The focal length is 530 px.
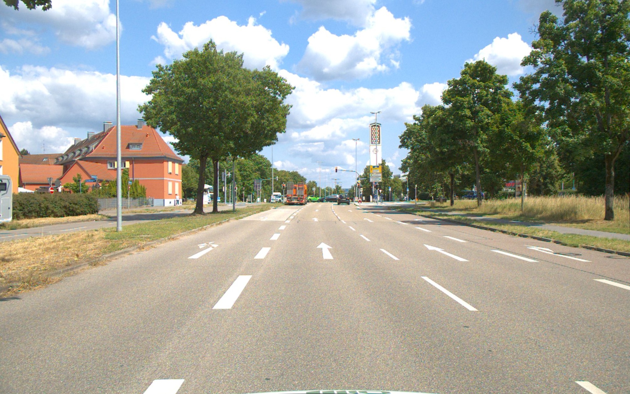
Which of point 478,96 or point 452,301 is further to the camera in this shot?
point 478,96

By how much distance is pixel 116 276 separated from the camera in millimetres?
10096

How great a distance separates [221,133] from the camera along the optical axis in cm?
3559

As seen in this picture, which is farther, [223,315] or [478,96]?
[478,96]

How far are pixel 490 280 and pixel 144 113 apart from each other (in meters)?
30.6

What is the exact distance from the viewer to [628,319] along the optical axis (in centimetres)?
687

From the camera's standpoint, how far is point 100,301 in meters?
7.67

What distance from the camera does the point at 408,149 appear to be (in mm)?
61003

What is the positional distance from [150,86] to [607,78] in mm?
29453

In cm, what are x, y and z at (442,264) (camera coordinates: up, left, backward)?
(-158, -285, -1233)

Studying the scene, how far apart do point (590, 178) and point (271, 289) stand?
5496 centimetres

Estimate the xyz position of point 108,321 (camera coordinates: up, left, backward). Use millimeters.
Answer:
(-1465, 2548, -6378)

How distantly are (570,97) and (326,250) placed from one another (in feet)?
63.6

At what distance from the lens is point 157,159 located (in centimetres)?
7090

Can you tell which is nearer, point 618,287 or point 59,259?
point 618,287

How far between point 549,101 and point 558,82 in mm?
1863

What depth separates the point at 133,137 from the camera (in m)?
73.4

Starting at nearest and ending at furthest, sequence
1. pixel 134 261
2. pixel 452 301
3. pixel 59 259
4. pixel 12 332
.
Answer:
pixel 12 332
pixel 452 301
pixel 59 259
pixel 134 261

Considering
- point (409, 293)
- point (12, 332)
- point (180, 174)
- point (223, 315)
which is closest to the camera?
point (12, 332)

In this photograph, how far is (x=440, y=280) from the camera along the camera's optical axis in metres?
9.76

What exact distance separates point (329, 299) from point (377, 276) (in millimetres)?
2581

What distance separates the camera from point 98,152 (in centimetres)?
7196

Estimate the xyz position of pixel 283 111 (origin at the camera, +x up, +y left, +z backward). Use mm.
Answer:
(6019, 2864, -40844)
